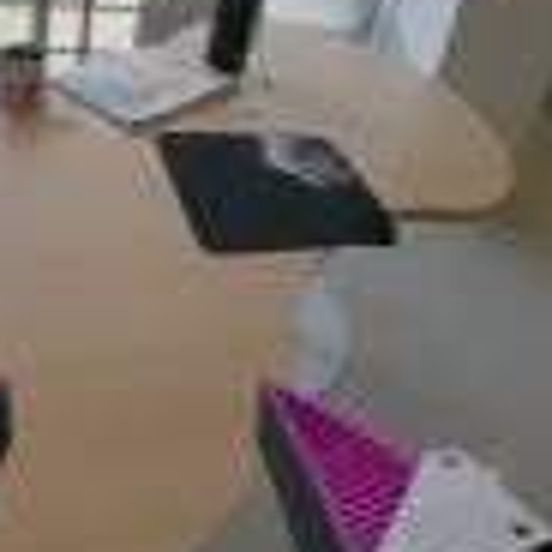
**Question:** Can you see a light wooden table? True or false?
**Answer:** True.

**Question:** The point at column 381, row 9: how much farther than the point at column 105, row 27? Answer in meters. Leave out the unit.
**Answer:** 0.41

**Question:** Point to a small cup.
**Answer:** column 21, row 81

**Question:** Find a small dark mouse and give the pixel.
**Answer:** Not visible.

